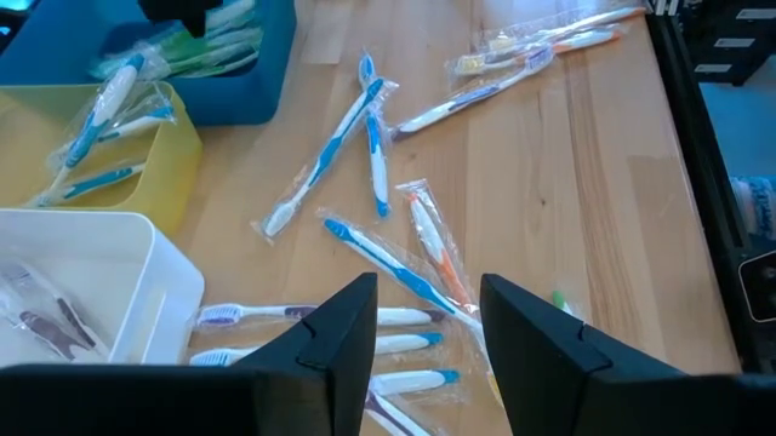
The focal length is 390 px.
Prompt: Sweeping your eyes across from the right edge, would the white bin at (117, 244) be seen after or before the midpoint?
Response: after

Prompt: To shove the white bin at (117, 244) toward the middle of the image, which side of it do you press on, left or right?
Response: left

